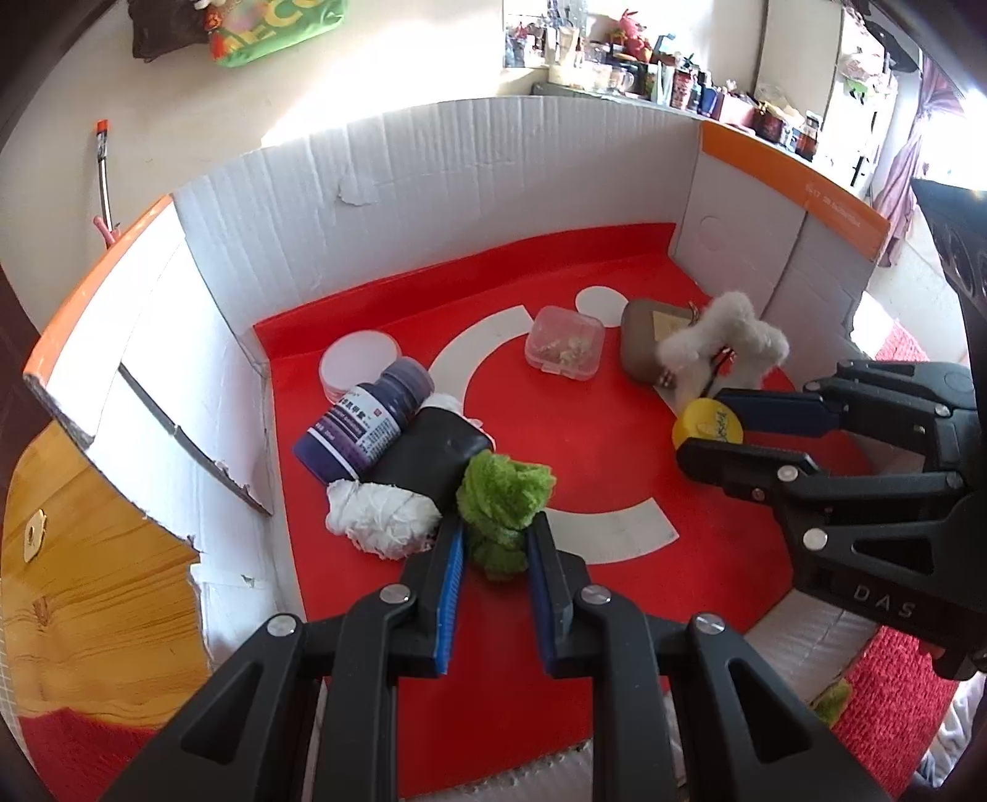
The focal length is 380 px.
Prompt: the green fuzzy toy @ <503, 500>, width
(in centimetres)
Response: 2.3 centimetres

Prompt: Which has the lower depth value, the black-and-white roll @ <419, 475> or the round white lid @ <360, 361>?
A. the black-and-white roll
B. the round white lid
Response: A.

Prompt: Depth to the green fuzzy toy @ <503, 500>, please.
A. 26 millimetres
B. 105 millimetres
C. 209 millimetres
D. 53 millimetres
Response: B.

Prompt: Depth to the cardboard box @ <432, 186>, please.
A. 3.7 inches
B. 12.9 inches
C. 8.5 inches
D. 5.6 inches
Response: D.

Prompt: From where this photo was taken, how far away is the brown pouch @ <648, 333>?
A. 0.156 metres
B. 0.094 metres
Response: A.

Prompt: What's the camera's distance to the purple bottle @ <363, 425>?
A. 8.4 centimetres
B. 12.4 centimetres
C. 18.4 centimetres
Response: B.

